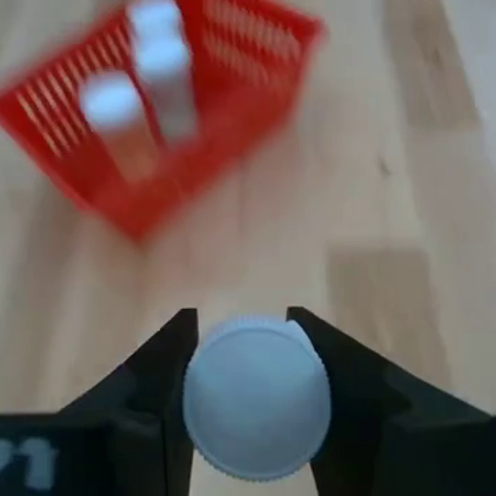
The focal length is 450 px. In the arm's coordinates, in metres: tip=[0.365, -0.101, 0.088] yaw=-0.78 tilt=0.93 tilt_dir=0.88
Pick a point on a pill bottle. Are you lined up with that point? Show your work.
Pill bottle: at (255, 397)
Spot straight below the gripper: (260, 420)
Offset right in the picture ≈ 0.001 m
Offset up in the picture ≈ -0.022 m (measured parallel to the ground, though from here the point appears above the landing spot)
Picture right, in the arm's axes = (cos(yaw), sin(yaw)) = (cos(-0.78), sin(-0.78)) = (0.711, -0.703)
Picture up, in the arm's axes = (-sin(yaw), cos(yaw)) = (0.703, 0.711)
Move = offset right × picture right + offset up × picture up = 0.001 × (0.711, -0.703) + (-0.022) × (0.703, 0.711) = (-0.015, -0.016) m
New position = tip + move = (0.365, -0.101) + (-0.015, -0.016) = (0.350, -0.117) m
Length of the move = √((-0.015)² + (-0.016)²) = 0.022 m
Lined up (within 0.02 m)? 0.022 ≥ 0.02, so no
